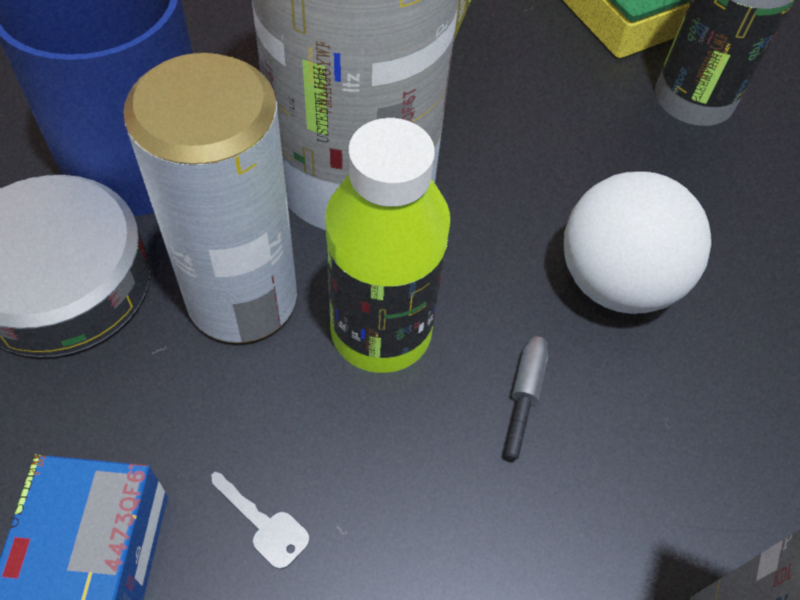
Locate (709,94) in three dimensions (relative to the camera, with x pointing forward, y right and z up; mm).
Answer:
(457, 173, 115)

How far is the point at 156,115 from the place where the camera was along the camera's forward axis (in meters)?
0.281

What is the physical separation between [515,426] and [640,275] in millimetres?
86

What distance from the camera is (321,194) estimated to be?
1.315 feet

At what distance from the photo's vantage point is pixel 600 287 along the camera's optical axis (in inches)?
14.69

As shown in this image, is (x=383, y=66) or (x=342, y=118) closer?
(x=383, y=66)

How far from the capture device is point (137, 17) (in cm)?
41.0

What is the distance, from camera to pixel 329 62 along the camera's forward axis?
327 mm

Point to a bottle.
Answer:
[385,247]

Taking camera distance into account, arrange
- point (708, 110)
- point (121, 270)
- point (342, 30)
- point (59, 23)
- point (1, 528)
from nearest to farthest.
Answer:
point (342, 30), point (1, 528), point (121, 270), point (59, 23), point (708, 110)

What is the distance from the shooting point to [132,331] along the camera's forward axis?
388mm

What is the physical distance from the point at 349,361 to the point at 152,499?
10.8cm

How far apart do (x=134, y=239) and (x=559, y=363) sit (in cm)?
20.7

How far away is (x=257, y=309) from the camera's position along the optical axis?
1.192ft

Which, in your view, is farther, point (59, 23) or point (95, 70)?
point (59, 23)

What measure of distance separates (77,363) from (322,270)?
0.123 m

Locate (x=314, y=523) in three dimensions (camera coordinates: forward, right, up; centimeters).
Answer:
(34.5, -3.6, -9.4)

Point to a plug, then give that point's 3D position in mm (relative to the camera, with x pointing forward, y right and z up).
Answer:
[526, 391], at (368, 57, -41)

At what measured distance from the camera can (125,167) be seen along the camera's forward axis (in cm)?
39.3
